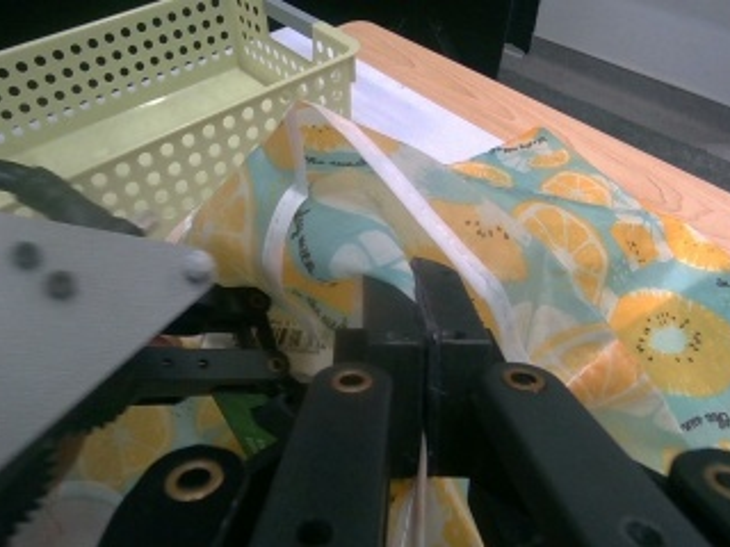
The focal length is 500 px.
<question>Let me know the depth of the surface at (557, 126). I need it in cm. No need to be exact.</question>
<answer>45 cm.</answer>
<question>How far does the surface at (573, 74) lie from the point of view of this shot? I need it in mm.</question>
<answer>1645 mm.</answer>
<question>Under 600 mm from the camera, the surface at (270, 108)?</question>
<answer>Yes.</answer>
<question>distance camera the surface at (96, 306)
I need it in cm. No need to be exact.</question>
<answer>10 cm.</answer>
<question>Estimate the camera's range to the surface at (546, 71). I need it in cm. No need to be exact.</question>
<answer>167 cm.</answer>
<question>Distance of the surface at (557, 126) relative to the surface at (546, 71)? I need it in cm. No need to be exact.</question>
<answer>140 cm.</answer>
